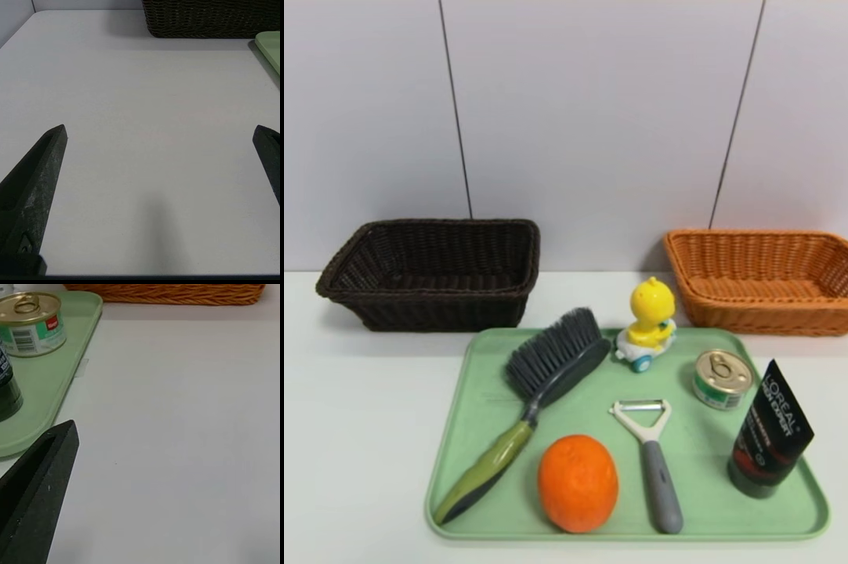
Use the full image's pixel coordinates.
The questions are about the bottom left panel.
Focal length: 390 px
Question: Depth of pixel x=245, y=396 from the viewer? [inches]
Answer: Close to 12.1 in.

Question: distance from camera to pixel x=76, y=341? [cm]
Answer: I'd say 39.0 cm.

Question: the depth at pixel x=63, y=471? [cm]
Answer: About 11.7 cm from the camera.

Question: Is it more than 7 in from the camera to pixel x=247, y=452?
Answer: Yes.

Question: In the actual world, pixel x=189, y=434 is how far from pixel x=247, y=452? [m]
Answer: approx 0.043 m

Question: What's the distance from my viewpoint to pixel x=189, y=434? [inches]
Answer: Pixel x=189, y=434 sits about 10.7 in away.

